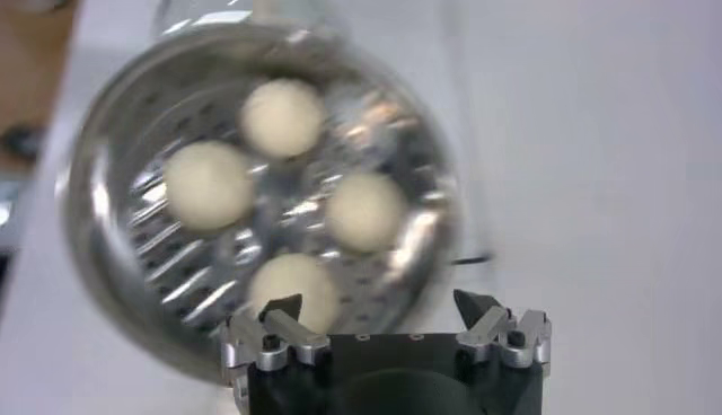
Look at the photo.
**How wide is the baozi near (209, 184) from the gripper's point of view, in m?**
Roughly 0.065 meters.

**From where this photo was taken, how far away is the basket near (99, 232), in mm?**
Roughly 274 millimeters.

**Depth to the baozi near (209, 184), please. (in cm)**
Roughly 29.4 centimeters.

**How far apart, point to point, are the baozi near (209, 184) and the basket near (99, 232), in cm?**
Roughly 8.5 centimeters.

